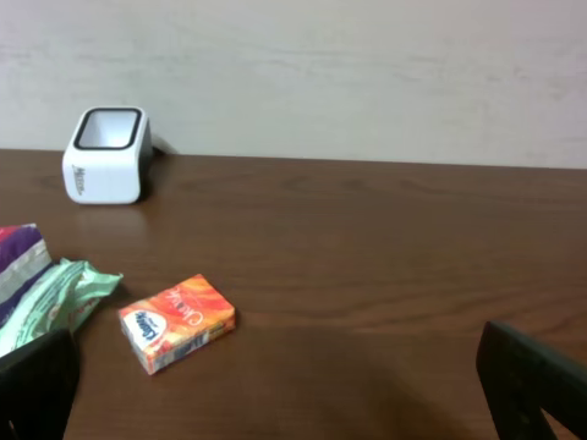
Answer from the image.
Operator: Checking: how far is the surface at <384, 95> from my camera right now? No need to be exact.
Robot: 22 in
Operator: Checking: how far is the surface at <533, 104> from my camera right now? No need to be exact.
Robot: 23 in
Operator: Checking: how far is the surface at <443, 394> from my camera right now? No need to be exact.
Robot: 11 in
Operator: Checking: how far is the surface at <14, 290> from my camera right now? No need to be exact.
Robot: 11 in
